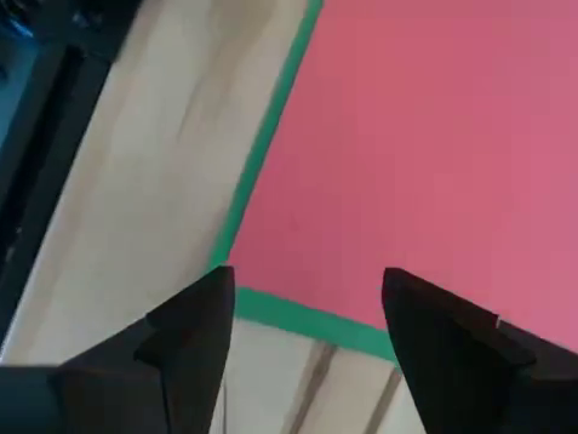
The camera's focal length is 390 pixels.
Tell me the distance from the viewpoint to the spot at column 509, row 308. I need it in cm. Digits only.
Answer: 17.3
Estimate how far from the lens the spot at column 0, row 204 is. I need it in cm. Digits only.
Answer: 11.5
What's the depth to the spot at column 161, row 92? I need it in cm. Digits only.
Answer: 12.7
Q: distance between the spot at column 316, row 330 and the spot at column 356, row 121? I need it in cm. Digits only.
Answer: 7.9
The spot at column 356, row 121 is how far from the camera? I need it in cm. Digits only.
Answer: 14.7
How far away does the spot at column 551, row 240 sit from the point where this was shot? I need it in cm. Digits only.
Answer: 17.7
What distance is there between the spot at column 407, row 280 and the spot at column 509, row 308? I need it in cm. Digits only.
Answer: 10.8
